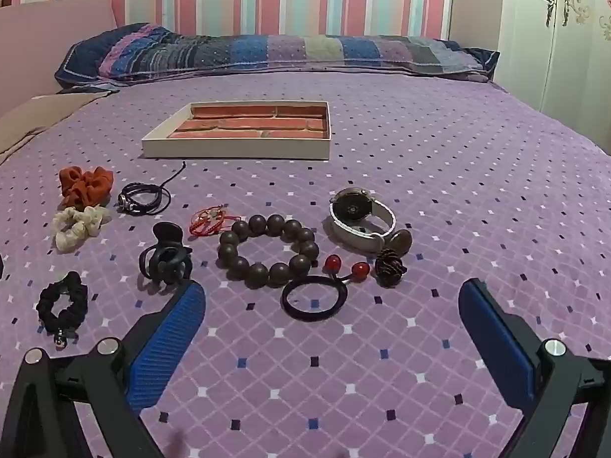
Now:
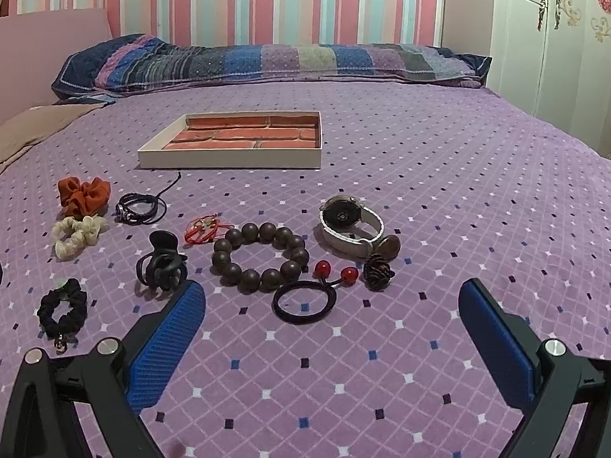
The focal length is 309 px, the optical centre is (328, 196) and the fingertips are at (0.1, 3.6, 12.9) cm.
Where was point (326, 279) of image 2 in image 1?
[336, 274]
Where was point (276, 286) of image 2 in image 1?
[284, 280]
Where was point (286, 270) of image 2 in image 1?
[295, 264]
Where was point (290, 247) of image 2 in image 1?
[299, 240]
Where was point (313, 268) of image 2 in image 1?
[323, 262]
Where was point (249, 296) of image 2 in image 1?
[257, 291]
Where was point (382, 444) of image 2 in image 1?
[393, 446]
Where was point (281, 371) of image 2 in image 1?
[290, 370]
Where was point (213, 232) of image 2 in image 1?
[219, 223]
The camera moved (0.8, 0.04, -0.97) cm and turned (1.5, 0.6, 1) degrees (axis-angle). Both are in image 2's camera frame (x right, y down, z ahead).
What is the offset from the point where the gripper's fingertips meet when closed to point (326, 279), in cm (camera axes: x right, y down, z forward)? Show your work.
Match in image 1: (336, 274)
Lens distortion: small
Without the rotation = (336, 274) rotated by (-1.5, -0.6, -1) degrees = (334, 283)
Shift in x = 334 - 326 = 8 px, too small to triangulate
Depth ≈ 28.6 cm
Right of the camera ≈ -0.2 cm
Down from the camera ≈ 7.9 cm
From the fingertips = (right, down, depth) - fingertips = (-0.2, 7.9, 28.6) - (0.1, 3.6, 12.9) = (-0.3, 4.3, 15.7) cm
Between the fingers? no
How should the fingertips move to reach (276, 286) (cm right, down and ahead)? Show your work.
Match in image 1: (284, 280)
Lens distortion: small
Without the rotation = (284, 280) rotated by (-1.5, -0.6, -1) degrees = (282, 290)
Shift in x = 282 - 276 = 6 px, too small to triangulate
Depth ≈ 26.8 cm
Right of the camera ≈ -4.7 cm
Down from the camera ≈ 8.1 cm
From the fingertips = (right, down, depth) - fingertips = (-4.7, 8.1, 26.8) - (0.1, 3.6, 12.9) = (-4.8, 4.5, 13.9) cm
Between the fingers? no
